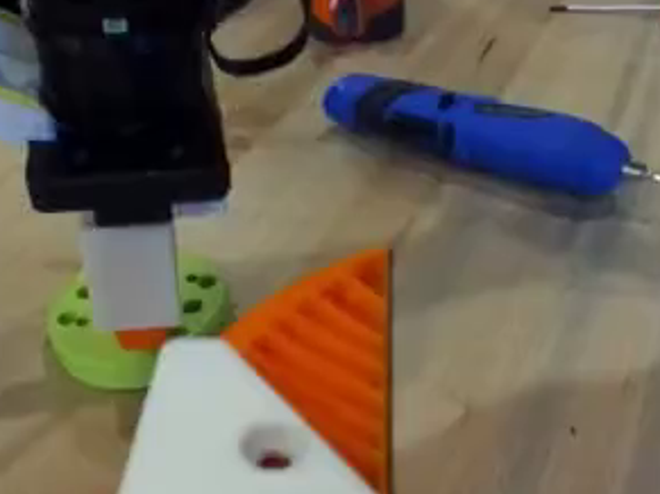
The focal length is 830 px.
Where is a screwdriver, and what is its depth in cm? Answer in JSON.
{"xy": [475, 132], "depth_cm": 50.3}
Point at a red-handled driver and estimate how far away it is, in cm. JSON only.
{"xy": [633, 5], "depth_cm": 73.2}
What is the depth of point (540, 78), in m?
0.63
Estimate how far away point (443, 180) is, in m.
0.52
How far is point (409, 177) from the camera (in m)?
0.53
